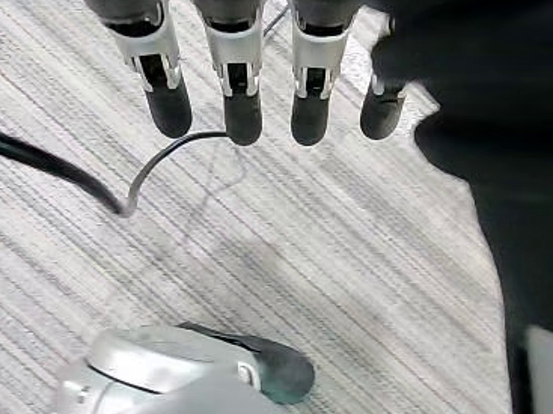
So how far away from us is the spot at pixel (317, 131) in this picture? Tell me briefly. The distance from the camera to the spot at pixel (317, 131) is 176 mm.
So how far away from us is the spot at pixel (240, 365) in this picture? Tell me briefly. The distance from the camera to the spot at pixel (240, 365) is 346 mm.
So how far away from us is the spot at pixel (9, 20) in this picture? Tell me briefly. The distance from the camera to the spot at pixel (9, 20) is 566 mm.
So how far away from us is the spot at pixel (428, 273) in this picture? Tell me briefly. The distance from the camera to the spot at pixel (428, 273) is 610 mm.
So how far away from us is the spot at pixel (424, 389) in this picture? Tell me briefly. The distance from the camera to the spot at pixel (424, 389) is 576 mm.
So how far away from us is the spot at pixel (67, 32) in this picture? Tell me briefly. The distance from the camera to the spot at pixel (67, 32) is 578 mm.
